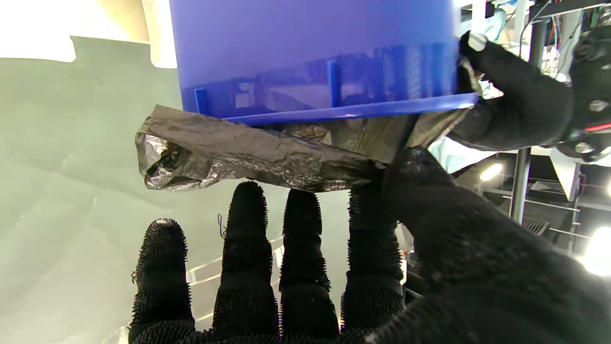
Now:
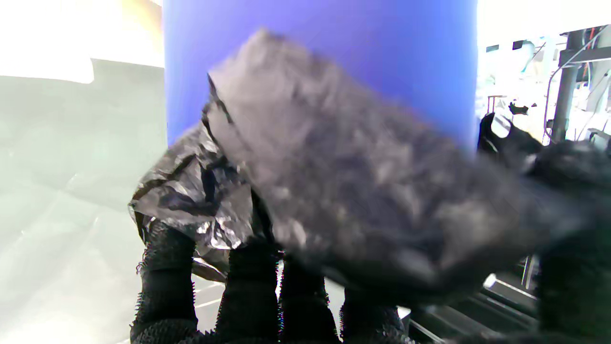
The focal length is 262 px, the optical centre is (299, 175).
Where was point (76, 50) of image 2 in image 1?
[55, 28]
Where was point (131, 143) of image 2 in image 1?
[121, 122]
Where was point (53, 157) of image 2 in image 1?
[44, 139]
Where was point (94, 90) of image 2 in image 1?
[78, 69]
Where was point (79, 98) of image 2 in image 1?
[63, 77]
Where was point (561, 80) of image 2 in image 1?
[531, 37]
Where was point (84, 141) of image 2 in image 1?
[74, 121]
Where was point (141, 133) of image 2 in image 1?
[129, 112]
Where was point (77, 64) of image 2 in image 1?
[58, 42]
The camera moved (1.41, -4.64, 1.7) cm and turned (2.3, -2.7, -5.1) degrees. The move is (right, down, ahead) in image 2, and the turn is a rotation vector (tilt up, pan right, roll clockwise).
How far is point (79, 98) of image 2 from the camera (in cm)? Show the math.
Match in image 1: (63, 77)
Lens distortion: small
Corrected for the turn = (63, 77) rotated by (-2.3, 2.7, 5.1) degrees = (96, 73)
Parallax in y = 73 - 98 = -25 px
Pixels from centre = 73 - 175 = -102 px
Depth = (focal length * move down - pixels from centre * move ahead) / parallax = (262 * (-4.64) - (-102) * 1.7) / (-25) = (-1215.68 - (-173.4)) / (-25) = -1042.28 / (-25) = 41.7 cm
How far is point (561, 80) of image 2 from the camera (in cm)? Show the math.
Match in image 1: (531, 37)
Lens distortion: small
Corrected for the turn = (531, 37) rotated by (-2.3, 2.7, 5.1) degrees = (561, 66)
Parallax in y = 66 - 80 = -14 px
Pixels from centre = 66 - 175 = -109 px
Depth = (focal length * move down - pixels from centre * move ahead) / parallax = (262 * (-4.64) - (-109) * 1.7) / (-14) = (-1215.68 - (-185.3)) / (-14) = -1030.38 / (-14) = 73.6 cm
